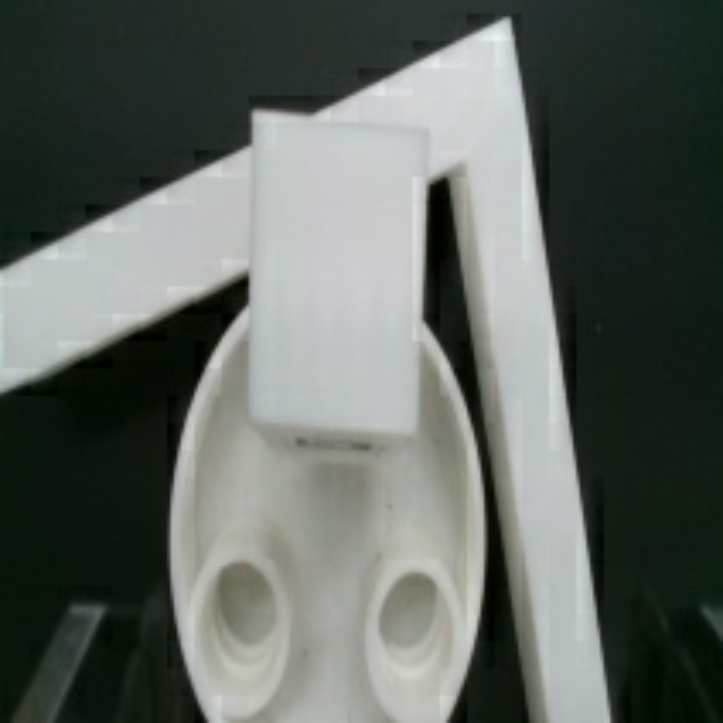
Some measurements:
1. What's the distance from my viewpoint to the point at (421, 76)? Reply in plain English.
I'd say 6.5 inches.
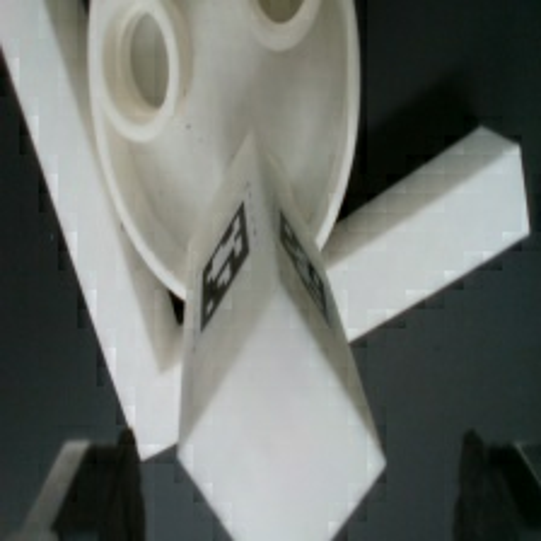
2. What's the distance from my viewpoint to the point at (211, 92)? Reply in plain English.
I'd say 6.4 inches.
